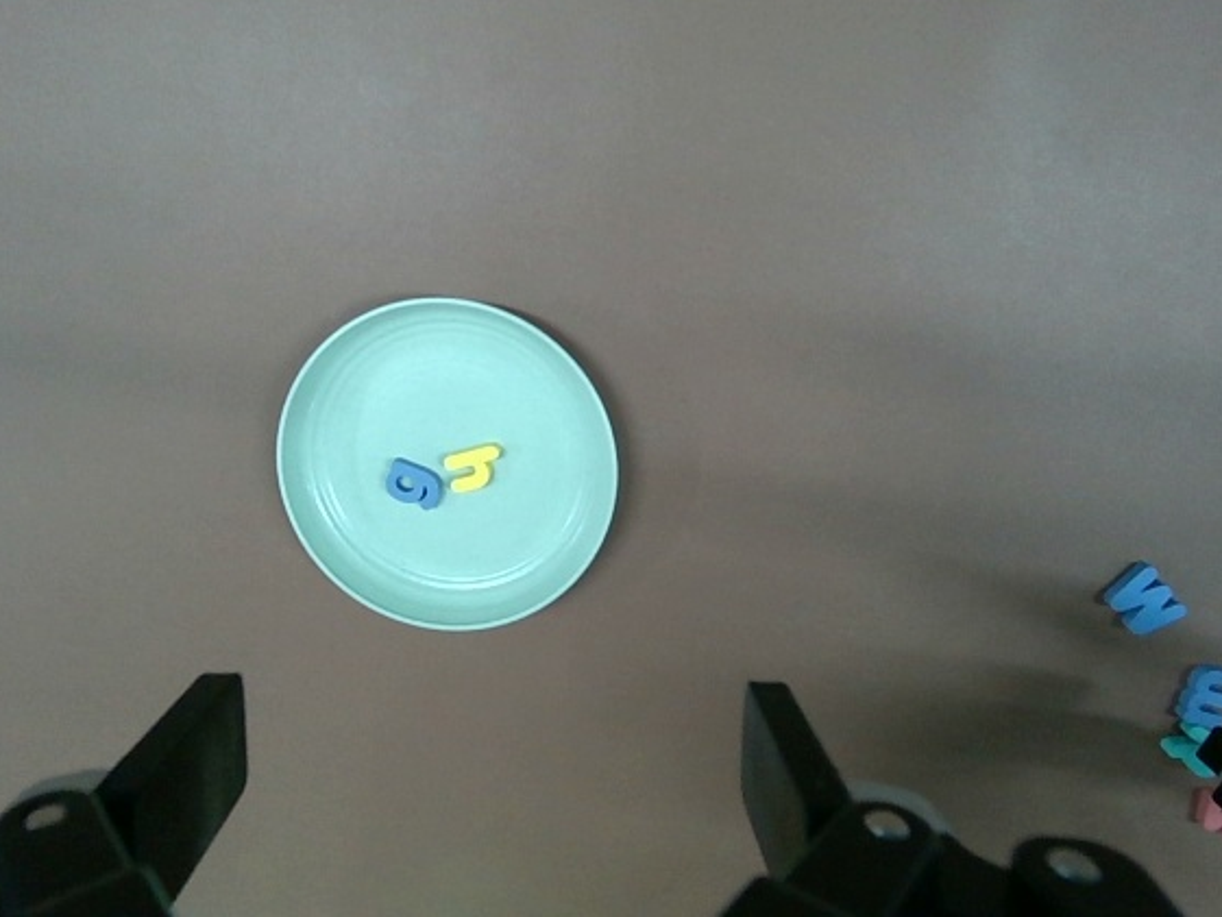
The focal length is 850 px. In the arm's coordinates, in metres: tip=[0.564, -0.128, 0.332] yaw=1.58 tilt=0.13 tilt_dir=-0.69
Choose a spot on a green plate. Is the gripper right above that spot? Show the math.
Green plate: at (423, 382)
Going straight down, the gripper lands at: (578, 407)
Gap right in the picture ≈ -0.091 m
Gap up in the picture ≈ 0.013 m
Picture right, in the arm's axes = (cos(yaw), sin(yaw)) = (cos(1.58), sin(1.58)) = (-0.009, 1.000)
Picture up, in the arm's axes = (-sin(yaw), cos(yaw)) = (-1.000, -0.009)
Move = gap right * picture right + gap up * picture up = -0.091 * (-0.009, 1.000) + 0.013 * (-1.000, -0.009) = (-0.012, -0.091) m
Target = tip + move = (0.564, -0.128) + (-0.012, -0.091) = (0.552, -0.219) m
Distance to move = sqrt((-0.012)^2 + (-0.091)^2) = 0.092 m
Lined up (within 0.02 m)? 0.092 >= 0.02, so no
